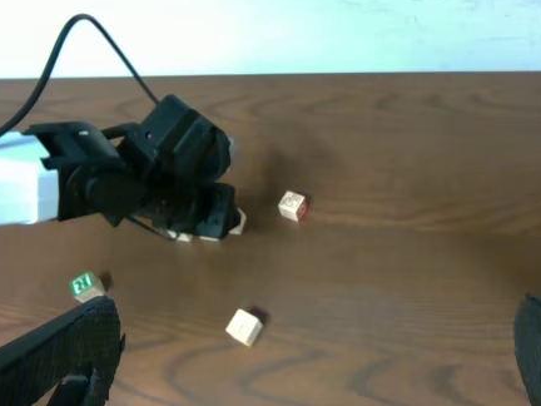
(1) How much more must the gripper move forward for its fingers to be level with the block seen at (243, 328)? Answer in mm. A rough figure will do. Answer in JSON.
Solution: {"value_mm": 307}
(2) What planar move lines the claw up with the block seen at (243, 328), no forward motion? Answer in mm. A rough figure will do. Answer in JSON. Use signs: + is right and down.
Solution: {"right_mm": -85, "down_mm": 306}
